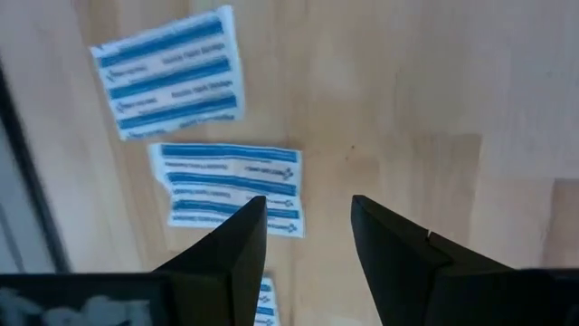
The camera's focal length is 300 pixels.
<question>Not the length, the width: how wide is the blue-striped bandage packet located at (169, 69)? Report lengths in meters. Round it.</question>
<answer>0.05 m</answer>
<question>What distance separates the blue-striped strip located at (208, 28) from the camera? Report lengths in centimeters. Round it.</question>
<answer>14 cm</answer>
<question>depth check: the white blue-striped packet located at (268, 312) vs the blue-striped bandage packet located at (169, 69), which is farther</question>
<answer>the white blue-striped packet</answer>
